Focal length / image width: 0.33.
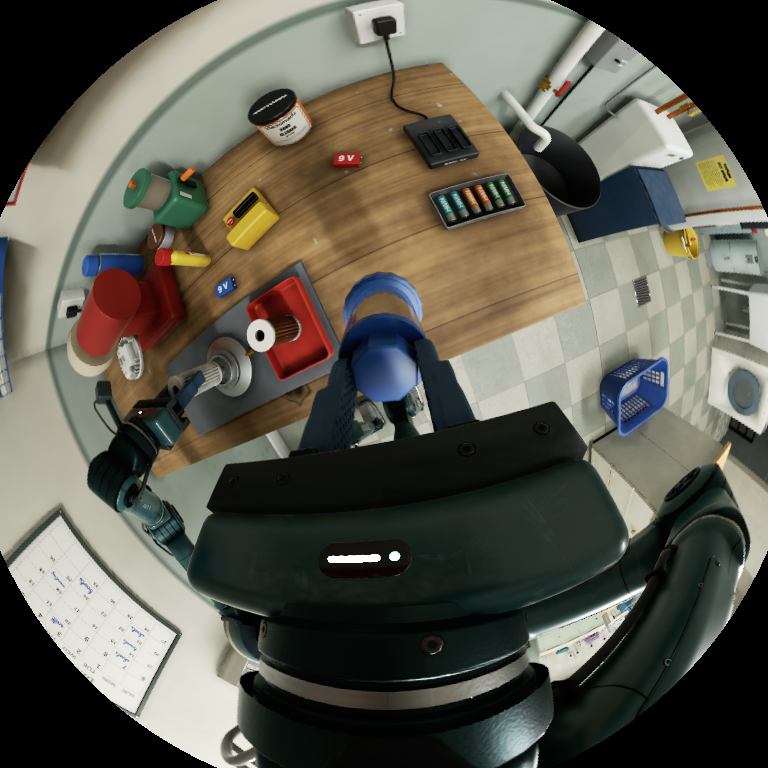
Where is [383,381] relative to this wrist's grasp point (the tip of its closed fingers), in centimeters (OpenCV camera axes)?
(-0.1, 1.1, -1.0)

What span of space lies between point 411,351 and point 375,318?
0.03 metres

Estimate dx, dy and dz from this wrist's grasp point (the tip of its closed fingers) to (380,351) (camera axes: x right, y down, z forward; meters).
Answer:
(-0.002, -0.004, -0.021)

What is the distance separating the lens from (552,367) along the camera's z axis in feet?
4.12

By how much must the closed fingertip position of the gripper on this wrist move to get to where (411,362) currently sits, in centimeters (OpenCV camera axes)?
(1.4, 0.1, -1.7)

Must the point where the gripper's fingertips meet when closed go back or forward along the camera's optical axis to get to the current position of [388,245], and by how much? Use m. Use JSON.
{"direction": "forward", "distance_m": 0.221}

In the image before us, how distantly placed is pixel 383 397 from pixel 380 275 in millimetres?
123

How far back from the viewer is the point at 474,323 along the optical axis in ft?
1.31

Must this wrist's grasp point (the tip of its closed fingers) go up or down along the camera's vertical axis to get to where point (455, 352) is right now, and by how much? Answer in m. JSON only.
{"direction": "up", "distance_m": 0.041}

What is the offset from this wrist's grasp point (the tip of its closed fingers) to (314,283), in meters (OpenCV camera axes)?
(-0.121, -0.161, 0.249)

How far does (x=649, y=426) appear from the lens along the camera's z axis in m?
1.06

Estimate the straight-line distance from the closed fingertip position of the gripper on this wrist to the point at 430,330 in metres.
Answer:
0.28

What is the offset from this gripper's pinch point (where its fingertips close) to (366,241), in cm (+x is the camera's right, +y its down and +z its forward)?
(-3.0, -22.4, 22.1)

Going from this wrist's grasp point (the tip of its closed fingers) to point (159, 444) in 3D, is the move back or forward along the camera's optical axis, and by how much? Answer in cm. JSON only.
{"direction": "forward", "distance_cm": 8.3}

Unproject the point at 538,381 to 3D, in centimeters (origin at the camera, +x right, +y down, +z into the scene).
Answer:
(90.5, -1.5, 128.9)

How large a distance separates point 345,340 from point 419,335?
4.4 cm

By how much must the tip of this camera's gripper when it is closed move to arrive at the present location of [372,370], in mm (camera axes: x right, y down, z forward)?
(-7, 5, -14)

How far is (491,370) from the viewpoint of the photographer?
1.30 m

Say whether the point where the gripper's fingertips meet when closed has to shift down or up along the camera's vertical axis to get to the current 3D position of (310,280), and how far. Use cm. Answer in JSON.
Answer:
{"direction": "up", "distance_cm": 16.5}

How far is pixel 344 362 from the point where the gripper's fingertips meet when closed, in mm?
25
